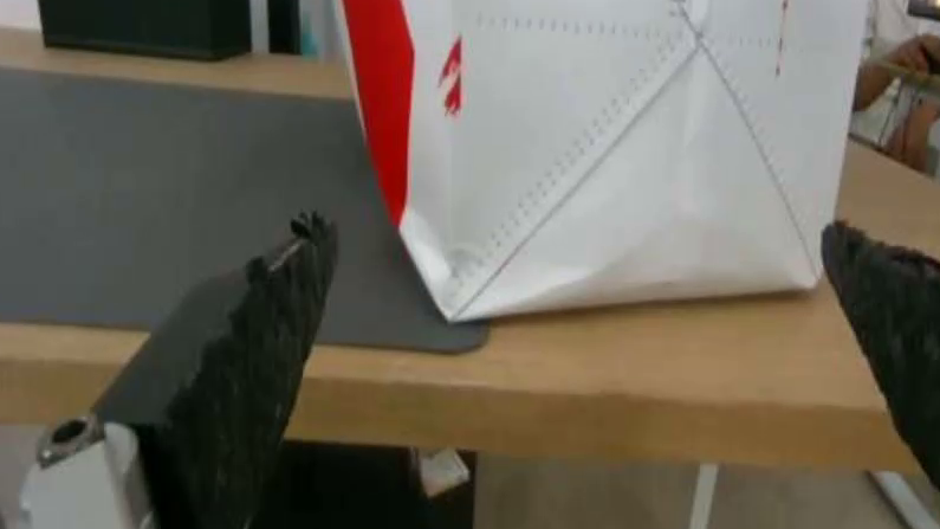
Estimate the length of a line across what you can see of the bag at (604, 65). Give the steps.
Physical span ~ 22.8 cm
Edge pixels: (348, 65), (856, 65)
Span in pixels = 856 - 348 = 508 px
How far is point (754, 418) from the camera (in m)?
0.205
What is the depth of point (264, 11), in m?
0.967
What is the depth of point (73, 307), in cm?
23.3
